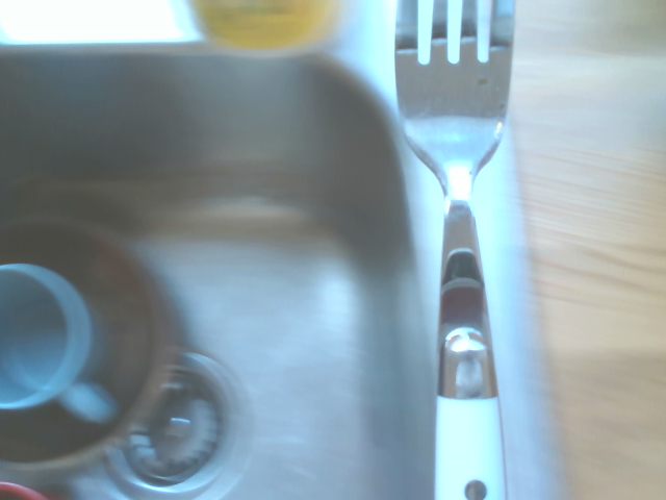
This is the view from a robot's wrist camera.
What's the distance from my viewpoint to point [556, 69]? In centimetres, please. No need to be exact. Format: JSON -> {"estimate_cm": 41}
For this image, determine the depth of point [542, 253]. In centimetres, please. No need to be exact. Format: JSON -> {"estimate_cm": 38}
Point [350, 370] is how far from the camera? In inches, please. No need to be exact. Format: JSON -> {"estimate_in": 16}
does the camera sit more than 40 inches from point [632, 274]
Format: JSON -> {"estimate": false}
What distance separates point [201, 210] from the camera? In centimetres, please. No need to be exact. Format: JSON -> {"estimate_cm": 43}
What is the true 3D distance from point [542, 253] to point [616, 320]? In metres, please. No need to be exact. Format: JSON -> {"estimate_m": 0.06}
